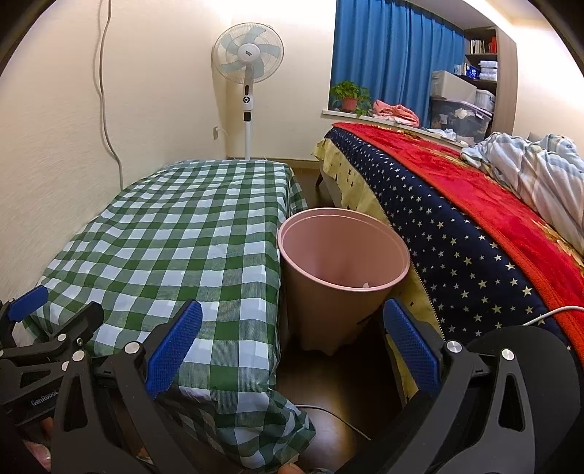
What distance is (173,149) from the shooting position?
80.0cm

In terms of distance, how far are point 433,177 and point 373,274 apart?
25.0 centimetres

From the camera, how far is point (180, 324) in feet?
0.282

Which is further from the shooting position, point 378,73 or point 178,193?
point 378,73

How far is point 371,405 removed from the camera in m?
0.391

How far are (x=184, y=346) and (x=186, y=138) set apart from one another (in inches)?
42.78

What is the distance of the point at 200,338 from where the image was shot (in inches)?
8.22

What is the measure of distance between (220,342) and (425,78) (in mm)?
2868

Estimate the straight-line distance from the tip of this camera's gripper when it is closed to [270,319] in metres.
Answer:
0.135

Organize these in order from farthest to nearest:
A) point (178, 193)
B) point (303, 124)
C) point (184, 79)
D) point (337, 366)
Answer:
point (303, 124)
point (184, 79)
point (178, 193)
point (337, 366)

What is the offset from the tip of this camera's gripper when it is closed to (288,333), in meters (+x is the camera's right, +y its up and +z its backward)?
(-0.009, -0.207, -0.417)

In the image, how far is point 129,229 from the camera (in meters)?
0.370

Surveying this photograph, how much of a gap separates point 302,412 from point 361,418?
0.772 ft

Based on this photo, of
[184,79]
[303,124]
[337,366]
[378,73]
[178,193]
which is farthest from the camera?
[378,73]

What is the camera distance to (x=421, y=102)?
6.086 ft

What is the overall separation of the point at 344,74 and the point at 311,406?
8.339 ft

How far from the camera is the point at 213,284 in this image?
0.921 ft

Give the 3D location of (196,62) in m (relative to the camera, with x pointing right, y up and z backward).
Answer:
(-0.483, 0.898, -0.796)

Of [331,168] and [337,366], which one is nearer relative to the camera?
[337,366]

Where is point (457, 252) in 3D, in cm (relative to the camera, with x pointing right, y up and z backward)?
(23.0, -1.9, -24.9)

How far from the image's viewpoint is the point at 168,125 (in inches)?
28.31

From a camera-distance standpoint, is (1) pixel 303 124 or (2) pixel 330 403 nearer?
(2) pixel 330 403

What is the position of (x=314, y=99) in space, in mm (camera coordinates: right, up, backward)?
(171, 1053, -1443)

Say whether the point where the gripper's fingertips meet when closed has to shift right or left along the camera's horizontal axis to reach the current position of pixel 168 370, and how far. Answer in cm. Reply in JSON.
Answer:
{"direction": "left", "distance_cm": 5.1}

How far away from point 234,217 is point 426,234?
35.2cm

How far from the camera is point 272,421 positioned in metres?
0.187

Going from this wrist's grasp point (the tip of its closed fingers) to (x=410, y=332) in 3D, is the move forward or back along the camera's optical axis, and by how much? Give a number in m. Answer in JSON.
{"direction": "back", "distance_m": 0.050}
